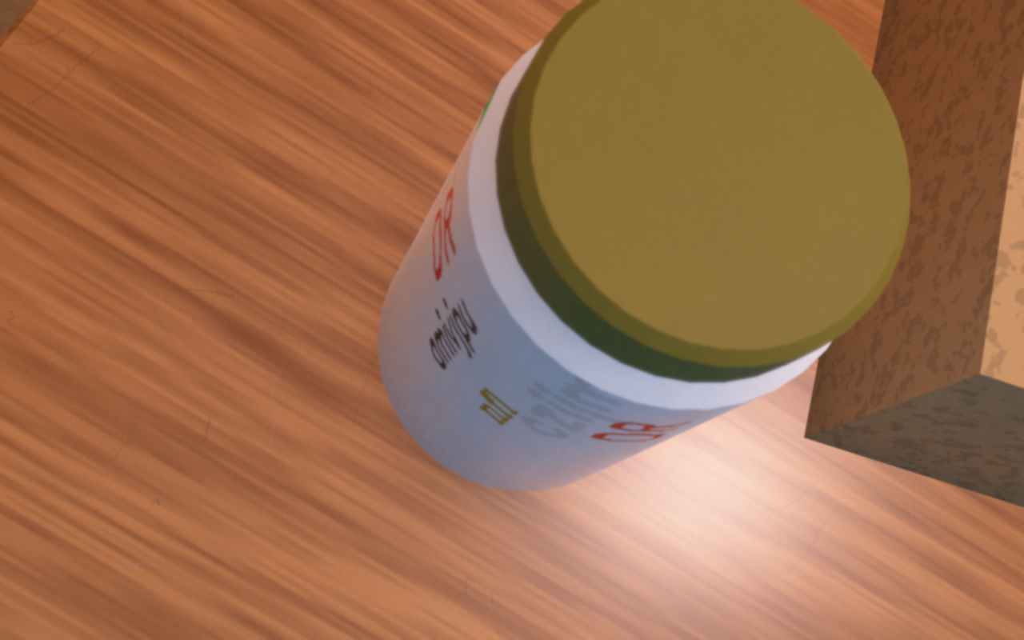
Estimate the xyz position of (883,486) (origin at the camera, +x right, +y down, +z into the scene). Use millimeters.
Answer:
(91, 41, 318)

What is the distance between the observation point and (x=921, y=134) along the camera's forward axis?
0.304 metres

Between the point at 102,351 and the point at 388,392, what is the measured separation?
0.063 meters

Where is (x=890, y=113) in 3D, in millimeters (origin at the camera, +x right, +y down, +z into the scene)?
(57, -31, 194)

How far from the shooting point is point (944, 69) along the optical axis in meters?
0.303

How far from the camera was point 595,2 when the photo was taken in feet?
0.612

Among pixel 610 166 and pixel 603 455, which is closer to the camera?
pixel 610 166

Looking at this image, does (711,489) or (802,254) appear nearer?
(802,254)

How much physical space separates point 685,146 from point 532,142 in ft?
0.074

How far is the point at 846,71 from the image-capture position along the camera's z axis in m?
0.193

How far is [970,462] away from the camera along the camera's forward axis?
0.300 m

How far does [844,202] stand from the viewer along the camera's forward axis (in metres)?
0.188

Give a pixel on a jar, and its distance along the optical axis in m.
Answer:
[643, 237], 0.179 m

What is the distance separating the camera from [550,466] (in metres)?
0.254

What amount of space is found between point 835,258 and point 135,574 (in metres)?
0.165

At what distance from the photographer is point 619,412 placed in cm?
20.1

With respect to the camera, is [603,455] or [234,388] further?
[234,388]

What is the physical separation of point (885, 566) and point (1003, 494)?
36 millimetres
